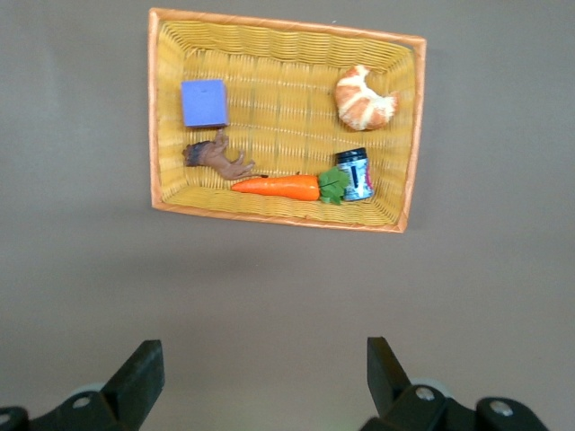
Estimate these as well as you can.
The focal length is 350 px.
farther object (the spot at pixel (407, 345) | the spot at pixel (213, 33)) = spot at pixel (407, 345)
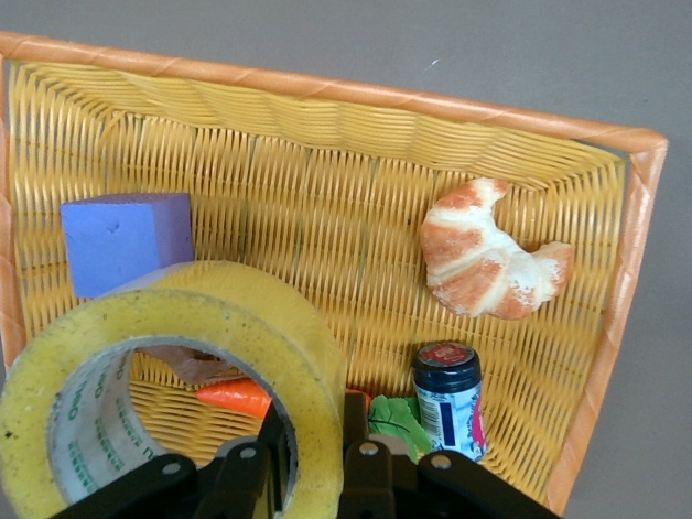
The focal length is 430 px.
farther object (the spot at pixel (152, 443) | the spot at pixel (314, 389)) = spot at pixel (152, 443)
